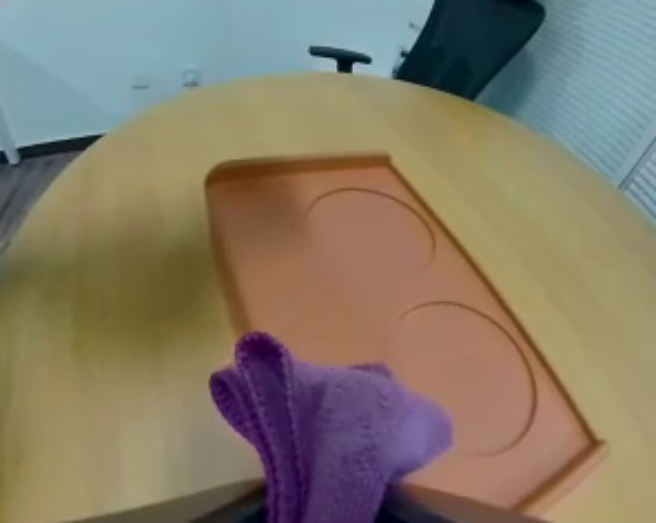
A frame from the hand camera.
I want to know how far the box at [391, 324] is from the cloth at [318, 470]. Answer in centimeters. 10.7
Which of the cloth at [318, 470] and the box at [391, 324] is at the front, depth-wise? cloth
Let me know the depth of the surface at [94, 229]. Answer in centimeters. 27.1
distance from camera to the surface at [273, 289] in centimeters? 17.7
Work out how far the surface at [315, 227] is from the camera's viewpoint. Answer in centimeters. 21.4
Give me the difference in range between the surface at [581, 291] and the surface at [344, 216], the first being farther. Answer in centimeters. 10.1
